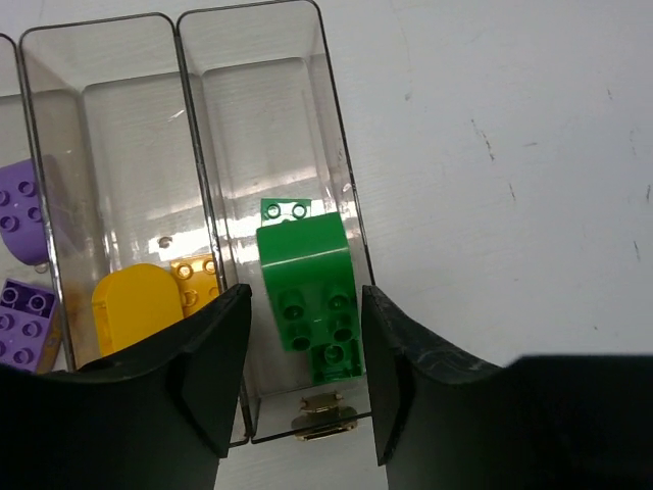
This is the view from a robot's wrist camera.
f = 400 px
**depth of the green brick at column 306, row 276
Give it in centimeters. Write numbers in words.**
fifteen centimetres

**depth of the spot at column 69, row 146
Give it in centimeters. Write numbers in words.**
twenty-five centimetres

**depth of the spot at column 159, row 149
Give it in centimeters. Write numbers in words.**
twenty-six centimetres

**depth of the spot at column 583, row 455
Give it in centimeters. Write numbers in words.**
three centimetres

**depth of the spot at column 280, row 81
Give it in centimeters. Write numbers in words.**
twenty-seven centimetres

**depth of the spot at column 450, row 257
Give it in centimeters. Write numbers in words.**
twenty-eight centimetres

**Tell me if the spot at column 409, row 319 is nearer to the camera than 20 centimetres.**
yes

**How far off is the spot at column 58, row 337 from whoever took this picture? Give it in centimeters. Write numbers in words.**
twenty-four centimetres

